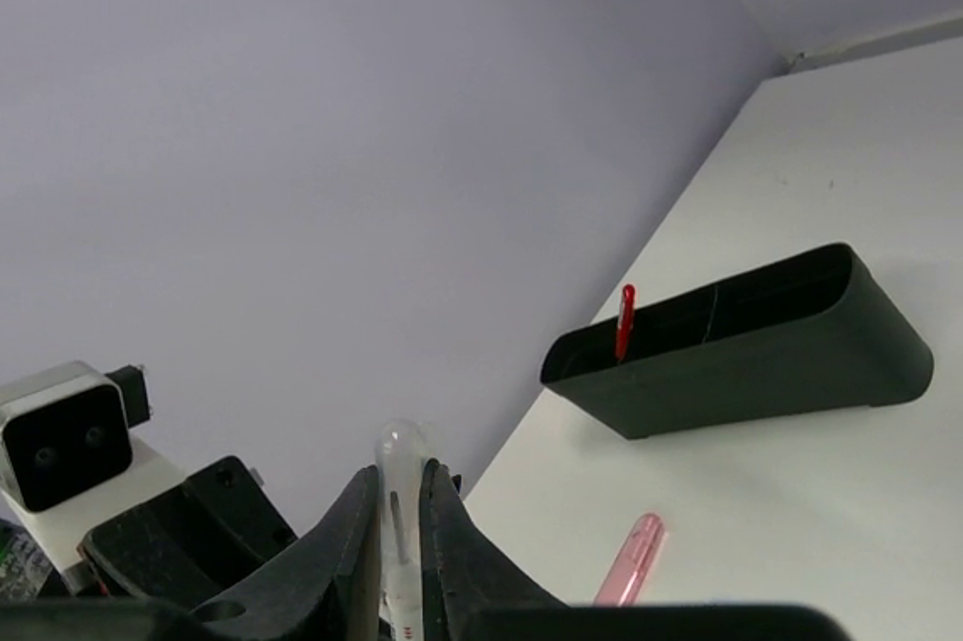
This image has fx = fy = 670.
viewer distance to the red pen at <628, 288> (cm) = 45
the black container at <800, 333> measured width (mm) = 96
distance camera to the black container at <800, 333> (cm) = 36
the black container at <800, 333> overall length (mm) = 244
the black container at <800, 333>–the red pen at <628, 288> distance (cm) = 12
